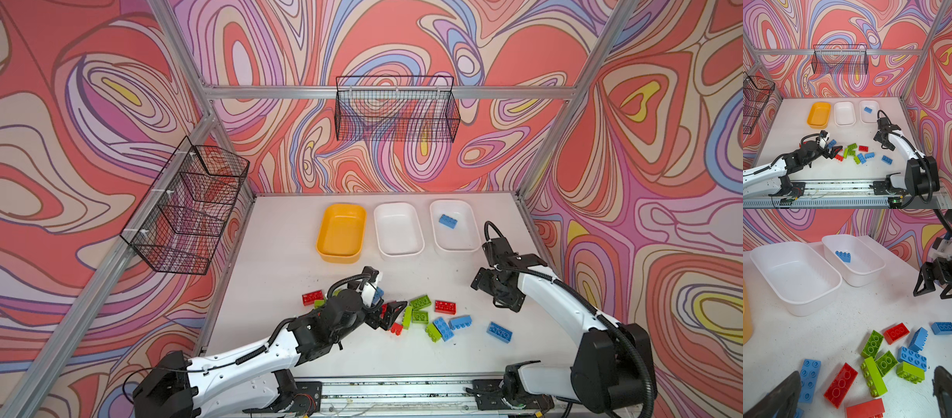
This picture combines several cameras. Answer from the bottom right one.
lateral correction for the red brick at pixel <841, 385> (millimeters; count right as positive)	-28
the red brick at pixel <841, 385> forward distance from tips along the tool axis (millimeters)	75
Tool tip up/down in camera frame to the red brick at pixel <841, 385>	down
